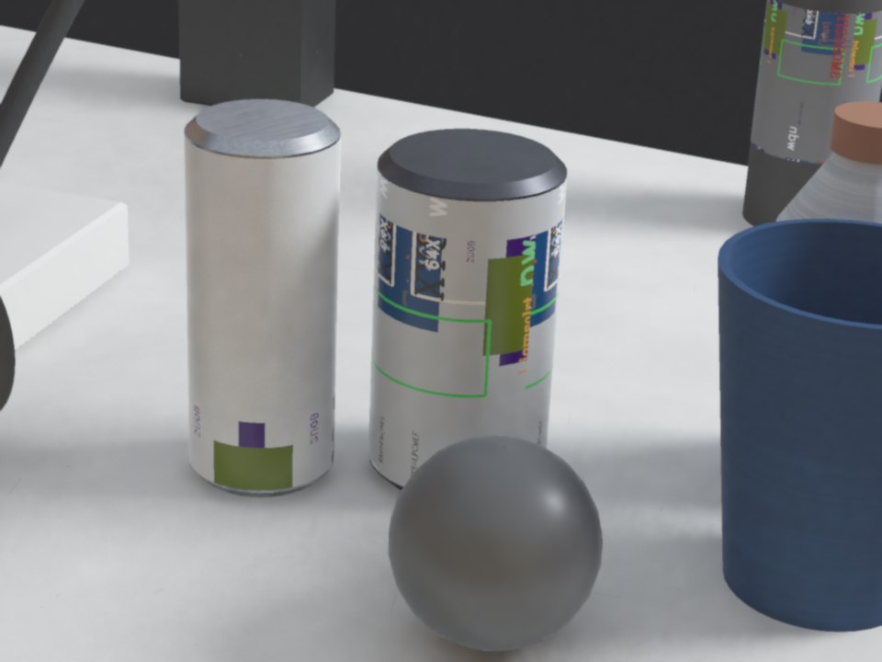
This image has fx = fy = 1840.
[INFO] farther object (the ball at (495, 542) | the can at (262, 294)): The can
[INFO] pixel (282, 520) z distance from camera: 643 millimeters
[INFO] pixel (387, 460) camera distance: 661 millimeters
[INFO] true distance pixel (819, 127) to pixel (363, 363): 274 millimeters
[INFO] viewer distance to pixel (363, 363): 762 millimeters
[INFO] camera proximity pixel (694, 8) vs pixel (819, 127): Pixel (819, 127)
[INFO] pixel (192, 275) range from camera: 632 millimeters
